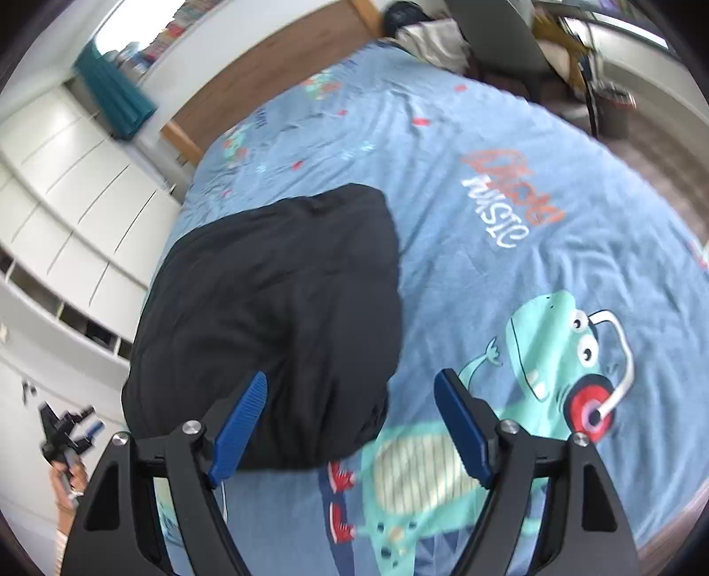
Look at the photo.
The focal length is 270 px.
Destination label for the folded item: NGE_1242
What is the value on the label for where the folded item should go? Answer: NGE_1242
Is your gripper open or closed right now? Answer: It's open.
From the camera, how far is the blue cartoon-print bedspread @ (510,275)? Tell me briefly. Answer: The distance between the lens and the blue cartoon-print bedspread @ (510,275) is 283 millimetres.
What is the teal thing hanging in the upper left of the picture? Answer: A curtain.
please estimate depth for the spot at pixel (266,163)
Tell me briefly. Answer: The distance from the camera to the spot at pixel (266,163) is 906 millimetres.
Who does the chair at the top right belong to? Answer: Can't tell from the photo.
